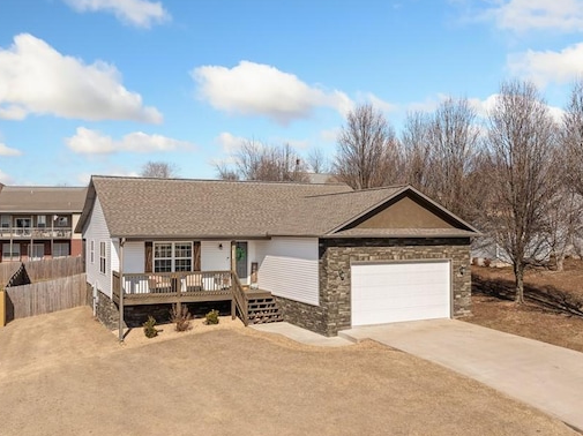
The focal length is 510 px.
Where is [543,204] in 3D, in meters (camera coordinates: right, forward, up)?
(10.75, 21.48, 0.57)

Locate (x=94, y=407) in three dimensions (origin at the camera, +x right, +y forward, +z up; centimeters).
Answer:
(-441, 1162, -425)

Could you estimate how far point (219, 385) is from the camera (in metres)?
12.7

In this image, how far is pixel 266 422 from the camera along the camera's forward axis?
10206 mm

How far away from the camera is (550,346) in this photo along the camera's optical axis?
49.3 ft

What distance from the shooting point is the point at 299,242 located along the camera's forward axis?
19.3 meters

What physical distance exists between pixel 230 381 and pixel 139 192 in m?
12.0

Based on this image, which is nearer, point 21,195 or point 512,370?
point 512,370

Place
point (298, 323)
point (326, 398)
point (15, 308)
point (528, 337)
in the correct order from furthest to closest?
point (15, 308) → point (298, 323) → point (528, 337) → point (326, 398)

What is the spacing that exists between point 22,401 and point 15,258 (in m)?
38.1

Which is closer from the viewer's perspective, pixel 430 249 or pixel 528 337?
pixel 528 337

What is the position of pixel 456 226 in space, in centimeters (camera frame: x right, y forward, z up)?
(655, 2009, -34)

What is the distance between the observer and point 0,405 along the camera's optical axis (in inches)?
481

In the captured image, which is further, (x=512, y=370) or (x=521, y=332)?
(x=521, y=332)

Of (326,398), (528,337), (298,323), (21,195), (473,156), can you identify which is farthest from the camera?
(21,195)

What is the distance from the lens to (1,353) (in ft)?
58.5

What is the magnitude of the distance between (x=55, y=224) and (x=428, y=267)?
1505 inches

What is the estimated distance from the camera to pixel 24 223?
153ft

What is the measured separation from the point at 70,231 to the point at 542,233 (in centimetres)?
3877

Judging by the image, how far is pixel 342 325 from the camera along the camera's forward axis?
700 inches

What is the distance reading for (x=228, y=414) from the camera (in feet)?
35.3

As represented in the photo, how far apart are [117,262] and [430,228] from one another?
1195 centimetres

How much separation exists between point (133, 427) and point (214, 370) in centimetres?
384
